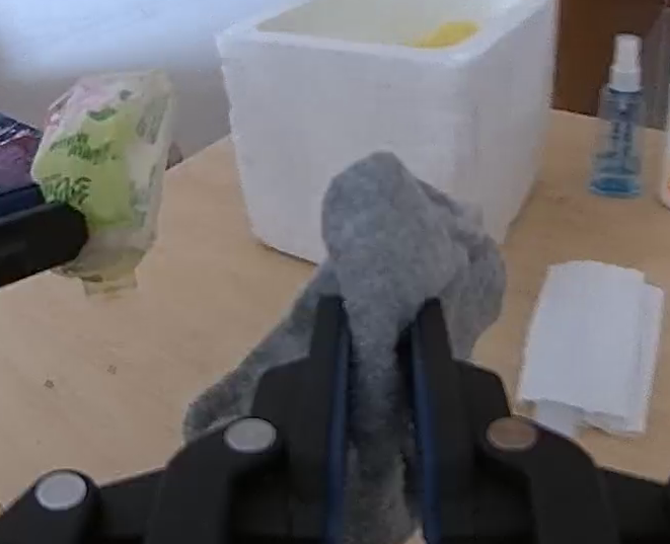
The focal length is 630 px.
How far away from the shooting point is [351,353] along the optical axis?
10.8 centimetres

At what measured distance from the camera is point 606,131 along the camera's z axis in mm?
439

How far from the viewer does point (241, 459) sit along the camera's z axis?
0.075 metres

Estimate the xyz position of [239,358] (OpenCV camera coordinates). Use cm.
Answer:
(-5.8, 5.3, 37.3)

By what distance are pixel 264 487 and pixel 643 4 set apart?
11.024 ft

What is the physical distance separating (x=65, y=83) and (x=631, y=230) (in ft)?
3.492

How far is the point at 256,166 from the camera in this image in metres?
0.413

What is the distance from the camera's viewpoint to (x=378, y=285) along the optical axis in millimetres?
112

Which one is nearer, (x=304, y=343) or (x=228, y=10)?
(x=304, y=343)

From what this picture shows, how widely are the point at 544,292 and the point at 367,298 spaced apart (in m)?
0.288

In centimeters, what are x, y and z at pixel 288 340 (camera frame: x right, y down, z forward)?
(-0.9, 1.4, 12.5)

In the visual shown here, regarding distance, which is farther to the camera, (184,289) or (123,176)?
(184,289)

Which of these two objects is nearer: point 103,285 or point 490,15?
point 103,285

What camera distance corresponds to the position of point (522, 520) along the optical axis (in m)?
0.068

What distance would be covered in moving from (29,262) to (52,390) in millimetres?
229

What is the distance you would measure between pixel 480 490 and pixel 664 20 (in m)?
3.984

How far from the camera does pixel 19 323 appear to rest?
40.8 centimetres

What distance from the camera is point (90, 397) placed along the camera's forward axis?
13.83 inches

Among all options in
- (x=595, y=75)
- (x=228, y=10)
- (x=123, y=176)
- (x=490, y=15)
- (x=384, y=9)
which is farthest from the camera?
(x=595, y=75)

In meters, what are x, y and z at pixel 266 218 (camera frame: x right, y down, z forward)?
(-0.049, -0.037, 0.438)

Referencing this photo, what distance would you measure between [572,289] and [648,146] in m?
0.249

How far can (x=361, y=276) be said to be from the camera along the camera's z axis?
0.114 metres

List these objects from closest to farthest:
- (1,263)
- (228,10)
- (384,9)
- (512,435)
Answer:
(512,435) → (1,263) → (384,9) → (228,10)
